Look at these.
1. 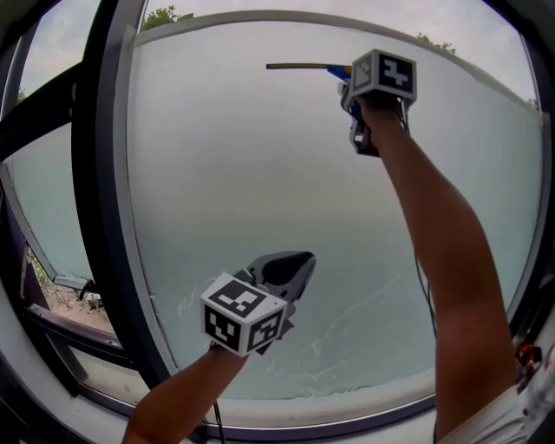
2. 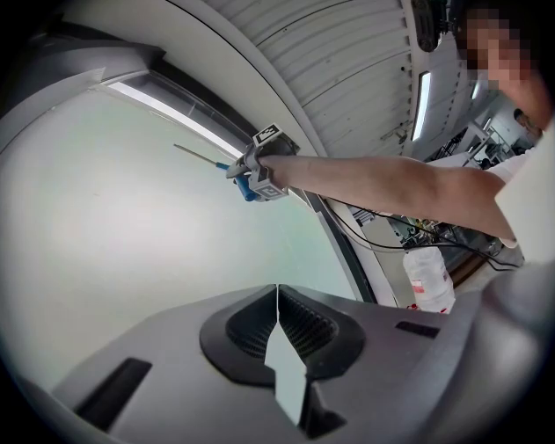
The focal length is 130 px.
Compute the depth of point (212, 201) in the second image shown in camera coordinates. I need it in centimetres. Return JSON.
{"result_cm": 29.5}
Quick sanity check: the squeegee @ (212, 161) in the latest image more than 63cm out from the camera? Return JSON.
{"result": false}
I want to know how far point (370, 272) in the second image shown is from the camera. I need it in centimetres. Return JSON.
{"result_cm": 164.3}
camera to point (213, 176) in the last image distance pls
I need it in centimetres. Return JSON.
{"result_cm": 34.1}
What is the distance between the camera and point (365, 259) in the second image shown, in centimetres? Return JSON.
{"result_cm": 172.6}
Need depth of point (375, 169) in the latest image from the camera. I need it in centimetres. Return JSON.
{"result_cm": 16.9}
